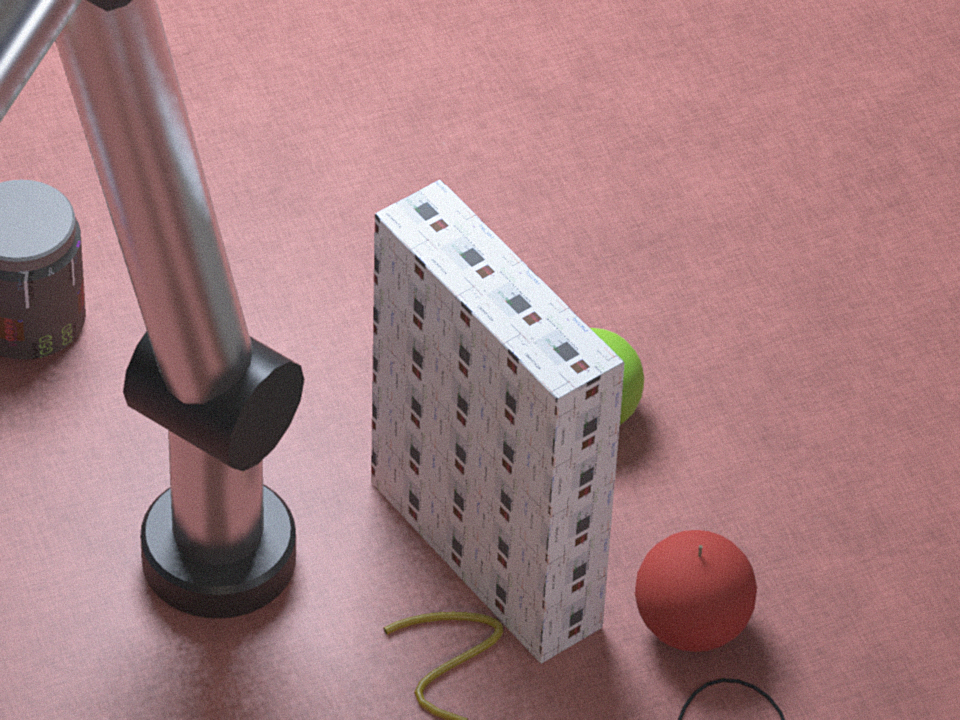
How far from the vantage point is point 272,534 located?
9.742 feet

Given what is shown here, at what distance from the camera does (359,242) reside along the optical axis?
3200mm

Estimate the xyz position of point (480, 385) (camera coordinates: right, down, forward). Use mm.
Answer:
(0, 17, 2820)

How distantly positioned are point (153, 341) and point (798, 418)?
55.6cm

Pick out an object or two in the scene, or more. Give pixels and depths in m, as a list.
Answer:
- box (493, 419): 2.827 m

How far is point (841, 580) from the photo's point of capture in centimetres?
300.1

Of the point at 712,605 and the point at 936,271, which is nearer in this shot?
the point at 712,605

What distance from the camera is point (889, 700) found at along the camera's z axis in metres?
2.933

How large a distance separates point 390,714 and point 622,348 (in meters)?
0.329

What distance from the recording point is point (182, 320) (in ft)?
8.935

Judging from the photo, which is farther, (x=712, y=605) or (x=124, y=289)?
(x=124, y=289)

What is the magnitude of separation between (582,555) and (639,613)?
0.084m

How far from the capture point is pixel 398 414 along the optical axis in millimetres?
2953

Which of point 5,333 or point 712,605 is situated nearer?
point 712,605

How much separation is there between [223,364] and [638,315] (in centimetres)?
47.5

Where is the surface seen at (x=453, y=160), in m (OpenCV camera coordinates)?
(-0.020, -0.152, 3.259)

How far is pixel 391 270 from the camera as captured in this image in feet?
9.364

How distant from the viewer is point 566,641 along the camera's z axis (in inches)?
116.04
